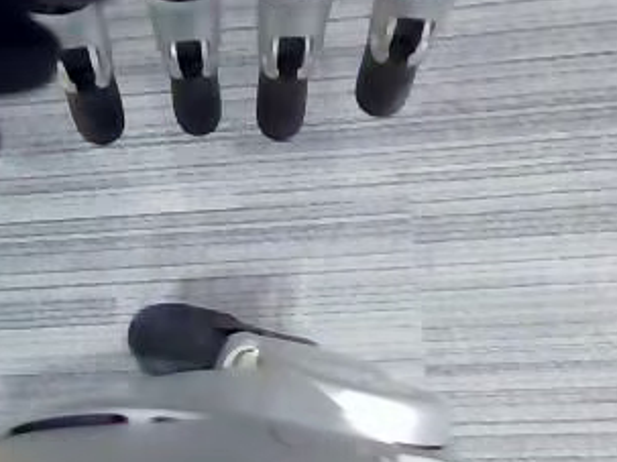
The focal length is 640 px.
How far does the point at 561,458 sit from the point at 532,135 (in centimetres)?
27.1

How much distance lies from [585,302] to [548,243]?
0.182 feet

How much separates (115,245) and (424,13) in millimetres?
470

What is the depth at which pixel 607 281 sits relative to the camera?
581mm

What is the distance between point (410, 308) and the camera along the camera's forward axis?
1.887 ft

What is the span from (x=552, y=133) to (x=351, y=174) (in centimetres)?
17.1

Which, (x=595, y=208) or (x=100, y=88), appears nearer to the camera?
(x=100, y=88)

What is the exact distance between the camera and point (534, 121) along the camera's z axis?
1.975 feet

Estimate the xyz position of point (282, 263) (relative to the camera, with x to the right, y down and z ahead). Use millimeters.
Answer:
(-25, 29, 581)

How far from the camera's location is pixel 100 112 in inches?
8.15

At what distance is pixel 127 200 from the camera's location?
0.59m

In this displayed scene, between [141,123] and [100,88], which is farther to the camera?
[141,123]

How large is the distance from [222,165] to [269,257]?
0.10m

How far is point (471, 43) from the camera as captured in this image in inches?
24.06

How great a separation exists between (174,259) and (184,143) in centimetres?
10.9

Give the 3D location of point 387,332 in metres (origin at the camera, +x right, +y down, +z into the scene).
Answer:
(0.066, 0.088, 0.575)

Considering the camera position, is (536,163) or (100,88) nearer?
(100,88)

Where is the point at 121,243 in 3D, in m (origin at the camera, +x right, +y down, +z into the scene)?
(-0.175, 0.011, 0.583)

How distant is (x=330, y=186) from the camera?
1.933ft

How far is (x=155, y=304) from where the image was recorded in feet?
1.80

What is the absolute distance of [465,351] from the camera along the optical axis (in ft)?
1.88
